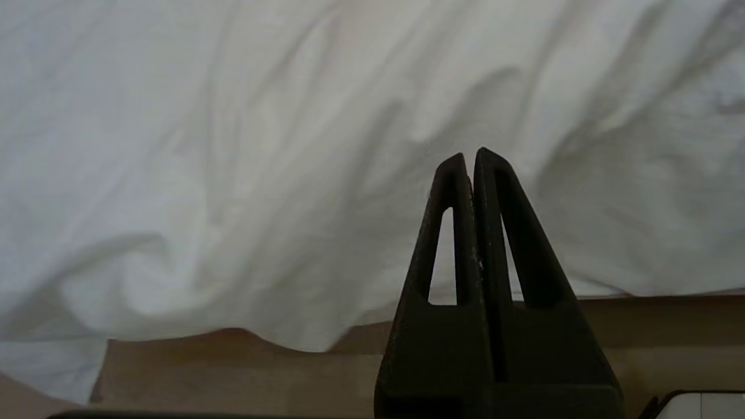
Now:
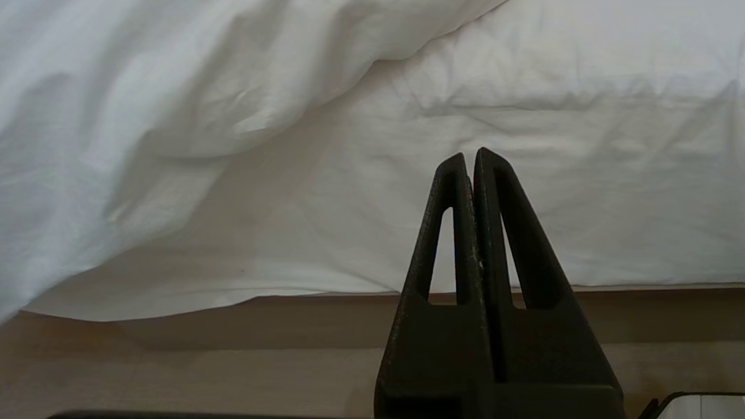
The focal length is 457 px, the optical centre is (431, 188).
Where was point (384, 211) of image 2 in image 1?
[647, 212]
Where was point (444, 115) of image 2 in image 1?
[741, 112]
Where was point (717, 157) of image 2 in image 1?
out of view
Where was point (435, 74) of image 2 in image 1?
[741, 71]
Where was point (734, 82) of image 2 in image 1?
out of view
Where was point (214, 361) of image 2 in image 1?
[353, 366]
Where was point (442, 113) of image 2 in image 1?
[739, 111]
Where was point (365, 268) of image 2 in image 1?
[595, 270]
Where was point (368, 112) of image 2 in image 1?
[669, 109]
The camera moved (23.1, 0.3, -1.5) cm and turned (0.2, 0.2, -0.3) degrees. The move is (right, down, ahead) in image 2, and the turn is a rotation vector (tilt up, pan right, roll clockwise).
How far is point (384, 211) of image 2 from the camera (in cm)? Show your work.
In image 1: (647, 212)
Lens distortion: small
Corrected for the turn = (647, 212) rotated by (-0.2, -0.2, 0.3) degrees = (645, 215)
Shift in x = 645 − 384 = 261 px
Pixels from centre = 645 − 431 = 214 px
Depth = (focal length × move right − pixels from centre × move ahead) ÷ shift = (457 × 23.1 − 214 × (-1.5)) ÷ 261 = (10556.7 − (-321)) ÷ 261 = 10877.7 ÷ 261 = 41.7 cm
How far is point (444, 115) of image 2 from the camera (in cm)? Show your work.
In image 1: (741, 112)
Lens distortion: small
Corrected for the turn = (741, 112) rotated by (-0.2, -0.2, 0.3) degrees = (739, 115)
Shift in x = 739 − 444 = 295 px
Pixels from centre = 739 − 431 = 308 px
Depth = (focal length × move right − pixels from centre × move ahead) ÷ shift = (457 × 23.1 − 308 × (-1.5)) ÷ 295 = (10556.7 − (-462)) ÷ 295 = 11018.7 ÷ 295 = 37.4 cm
